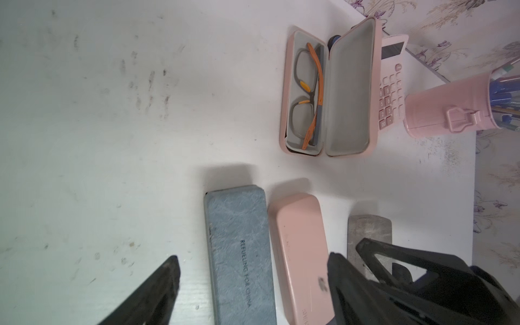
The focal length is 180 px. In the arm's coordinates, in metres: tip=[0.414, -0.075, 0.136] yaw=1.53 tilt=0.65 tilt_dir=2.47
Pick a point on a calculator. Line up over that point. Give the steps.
Calculator: pixel (390, 93)
Spot straight below the gripper: (218, 218)
Error right in the picture: about 0.318 m
Error up in the picture: about 0.175 m
Picture right, in the arm's axes = (cos(yaw), sin(yaw)) = (cos(1.53), sin(1.53)) = (0.041, 0.999)
Picture up, in the arm's axes = (-sin(yaw), cos(yaw)) = (-0.999, 0.041)
Move = error right * picture right + error up * picture up = 0.318 * (0.041, 0.999) + 0.175 * (-0.999, 0.041) = (-0.162, 0.325) m
Goal = tip + move = (0.414, -0.075) + (-0.162, 0.325) = (0.252, 0.250) m
Distance to move = sqrt((-0.162)^2 + 0.325^2) = 0.363 m
Lined up already (within 0.02 m)? 0.363 >= 0.02, so no
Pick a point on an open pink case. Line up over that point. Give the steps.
Open pink case: pixel (328, 90)
Spot straight below the gripper: (218, 218)
Error right in the picture: about 0.165 m
Error up in the picture: about 0.155 m
Picture right, in the arm's axes = (cos(yaw), sin(yaw)) = (cos(1.53), sin(1.53)) = (0.041, 0.999)
Picture up, in the arm's axes = (-sin(yaw), cos(yaw)) = (-0.999, 0.041)
Move = error right * picture right + error up * picture up = 0.165 * (0.041, 0.999) + 0.155 * (-0.999, 0.041) = (-0.148, 0.171) m
Goal = tip + move = (0.414, -0.075) + (-0.148, 0.171) = (0.266, 0.096) m
Distance to move = sqrt((-0.148)^2 + 0.171^2) = 0.226 m
Lined up already (within 0.02 m)? 0.226 >= 0.02, so no
